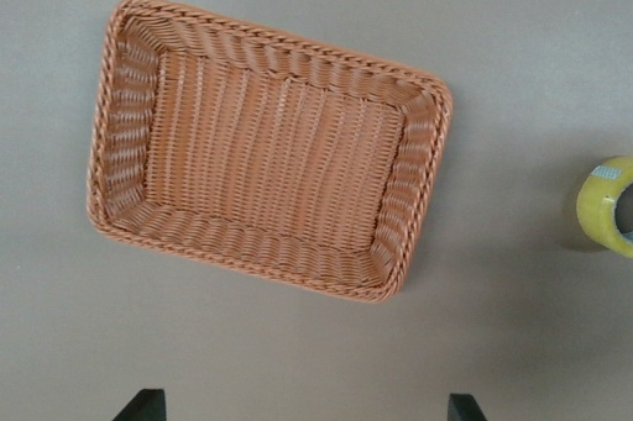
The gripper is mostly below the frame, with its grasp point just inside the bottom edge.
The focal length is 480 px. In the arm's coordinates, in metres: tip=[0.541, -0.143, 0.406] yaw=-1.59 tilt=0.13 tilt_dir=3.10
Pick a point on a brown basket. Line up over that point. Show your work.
Brown basket: pixel (257, 150)
Where the gripper would land: (329, 216)
Gap right in the image ≈ -0.080 m
Gap up in the image ≈ 0.078 m
Image right, in the arm's axes = (cos(yaw), sin(yaw)) = (cos(-1.59), sin(-1.59)) = (-0.019, -1.000)
Image up, in the arm's axes = (-sin(yaw), cos(yaw)) = (1.000, -0.019)
Move = gap right × image right + gap up × image up = -0.080 × (-0.019, -1.000) + 0.078 × (1.000, -0.019) = (0.080, 0.079) m
New position = tip + move = (0.541, -0.143) + (0.080, 0.079) = (0.621, -0.064) m
Distance to move = √(0.080² + 0.079²) = 0.112 m
Lined up before the move (within 0.02 m)? 0.112 ≥ 0.02, so no
